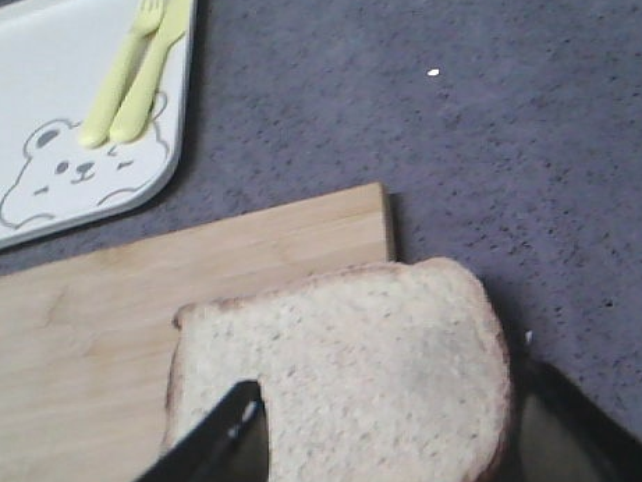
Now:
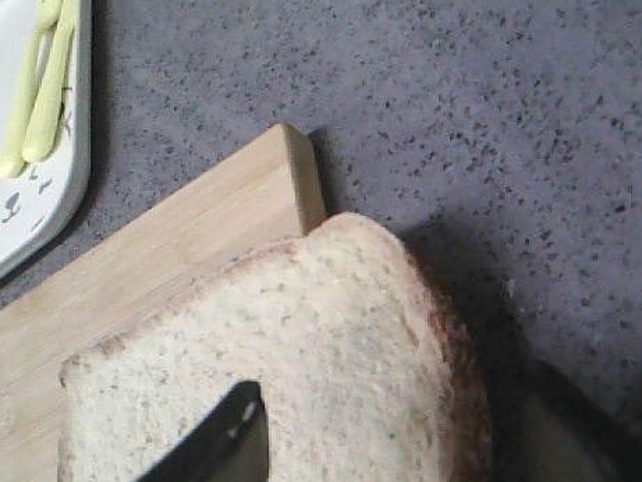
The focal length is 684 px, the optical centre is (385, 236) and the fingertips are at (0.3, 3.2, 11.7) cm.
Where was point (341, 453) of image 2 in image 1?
[423, 406]
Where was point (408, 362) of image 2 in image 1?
[478, 360]
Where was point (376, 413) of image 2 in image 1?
[451, 386]
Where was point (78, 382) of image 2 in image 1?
[192, 325]
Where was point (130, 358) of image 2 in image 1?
[246, 316]
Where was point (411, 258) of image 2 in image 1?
[488, 297]
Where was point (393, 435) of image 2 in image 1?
[463, 401]
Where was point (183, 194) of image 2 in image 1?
[283, 209]
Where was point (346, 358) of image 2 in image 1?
[432, 349]
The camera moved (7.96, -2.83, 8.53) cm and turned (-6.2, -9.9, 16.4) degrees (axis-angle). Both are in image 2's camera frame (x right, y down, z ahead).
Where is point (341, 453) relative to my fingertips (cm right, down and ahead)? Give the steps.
Same point in image 1: (423, 406)
Lens distortion: small
Corrected for the turn = (423, 406) rotated by (6.2, 9.9, -16.4) degrees = (577, 299)
Parallax in x = 577 - 341 = 236 px
Pixels from centre = 577 - 385 = 192 px
Depth = (focal length * move right - pixels from centre * move ahead) / parallax = (684 * 7.96 - 192 * 8.53) / 236 = (5444.64 - 1637.76) / 236 = 3806.88 / 236 = 16.1 cm
Right of the camera = (x - centre x) * depth / focal length = (341 - 385) * 16.1 / 684 = -1.0 cm
Down from the camera = (y - centre y) * depth / focal length = (453 - 236) * 16.1 / 684 = 5.1 cm
From the fingertips = (right, down, depth) - fingertips = (-1.0, 5.1, 16.1) - (0.3, 3.2, 11.7) = (-1.3, 1.9, 4.4) cm
If I closed now, would that point be between the fingertips? no
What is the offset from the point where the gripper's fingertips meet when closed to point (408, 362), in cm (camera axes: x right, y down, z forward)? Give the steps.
Same point in image 1: (478, 360)
Lens distortion: small
Corrected for the turn = (478, 360) rotated by (6.2, 9.9, -16.4) degrees = (621, 240)
Parallax in x = 621 - 408 = 213 px
Pixels from centre = 621 - 385 = 236 px
Depth = (focal length * move right - pixels from centre * move ahead) / parallax = (684 * 7.96 - 236 * 8.53) / 213 = (5444.64 - 2013.08) / 213 = 3431.56 / 213 = 16.1 cm
Right of the camera = (x - centre x) * depth / focal length = (408 - 385) * 16.1 / 684 = 0.5 cm
Down from the camera = (y - centre y) * depth / focal length = (362 - 236) * 16.1 / 684 = 3.0 cm
From the fingertips = (right, down, depth) - fingertips = (0.5, 3.0, 16.1) - (0.3, 3.2, 11.7) = (0.2, -0.2, 4.4) cm
If I closed now, would that point be between the fingertips? no
